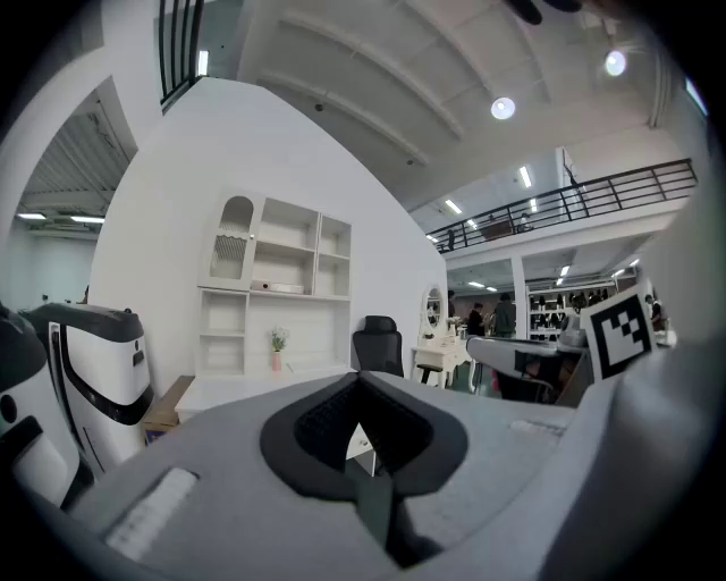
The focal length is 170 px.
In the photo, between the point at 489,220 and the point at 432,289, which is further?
the point at 489,220

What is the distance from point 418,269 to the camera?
2267 mm

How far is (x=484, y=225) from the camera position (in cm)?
416.0

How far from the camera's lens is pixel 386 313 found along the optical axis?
5.968 ft

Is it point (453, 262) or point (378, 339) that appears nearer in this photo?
point (378, 339)

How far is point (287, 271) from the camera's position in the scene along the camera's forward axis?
1.283 metres

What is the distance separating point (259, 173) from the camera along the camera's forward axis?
3.879 feet

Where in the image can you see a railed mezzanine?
(567, 201)

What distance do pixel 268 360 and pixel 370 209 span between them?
1.813 meters

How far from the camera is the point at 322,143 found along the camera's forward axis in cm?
159.4

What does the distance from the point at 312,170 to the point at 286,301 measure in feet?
4.277

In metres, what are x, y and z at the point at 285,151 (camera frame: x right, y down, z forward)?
(-0.748, -1.336, 1.328)

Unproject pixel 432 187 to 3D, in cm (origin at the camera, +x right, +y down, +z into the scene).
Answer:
(231.9, -329.1, 491.7)

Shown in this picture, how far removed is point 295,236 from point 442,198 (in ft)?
18.540

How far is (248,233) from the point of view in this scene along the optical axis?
2.989 feet

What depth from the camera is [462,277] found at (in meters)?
5.420

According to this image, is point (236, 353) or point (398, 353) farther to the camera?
point (398, 353)

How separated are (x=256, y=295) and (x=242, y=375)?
55.4 cm
